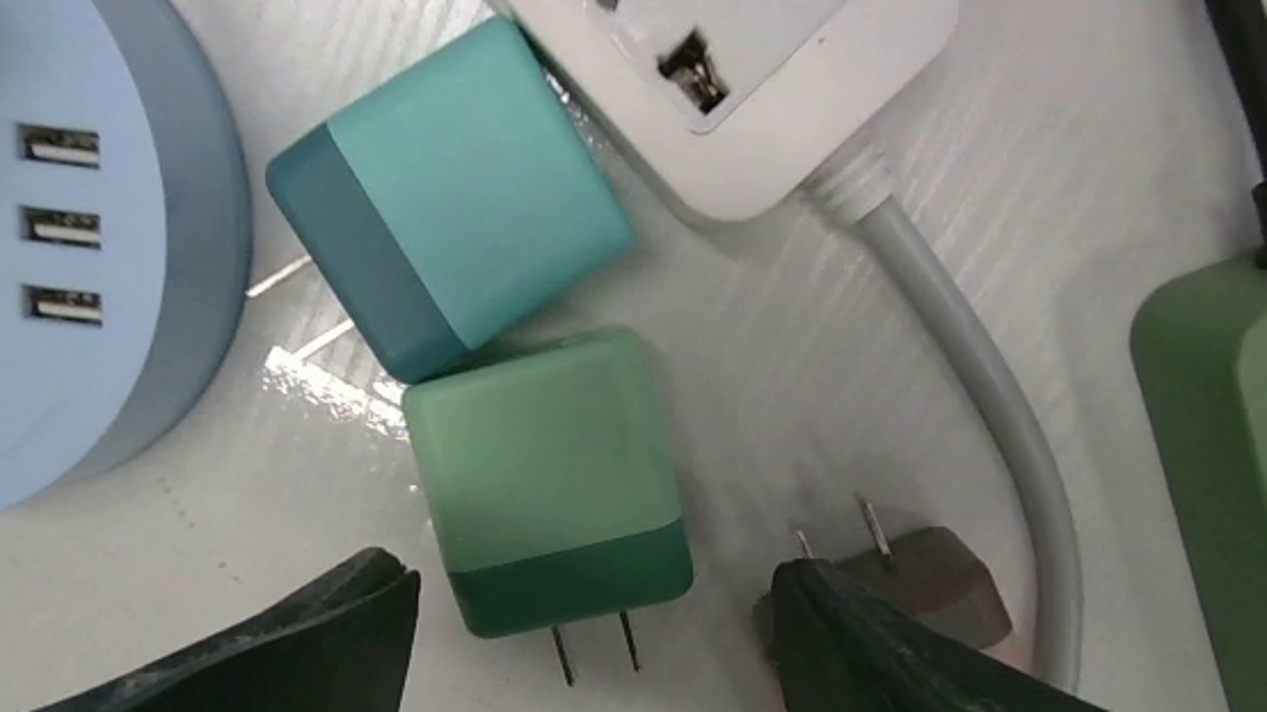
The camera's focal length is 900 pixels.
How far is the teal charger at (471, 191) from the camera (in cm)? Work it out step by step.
True span: about 4.5 cm
Opposite edges: (328, 283), (575, 126)
Span in pixels = sqrt((575 - 328)^2 + (283 - 126)^2) = 293 px
Distance = focal length * true span / span in pixels = 900 * 4.5 / 293 = 13.8 cm
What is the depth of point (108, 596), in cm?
18.3
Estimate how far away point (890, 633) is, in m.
0.103
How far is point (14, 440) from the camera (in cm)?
14.5
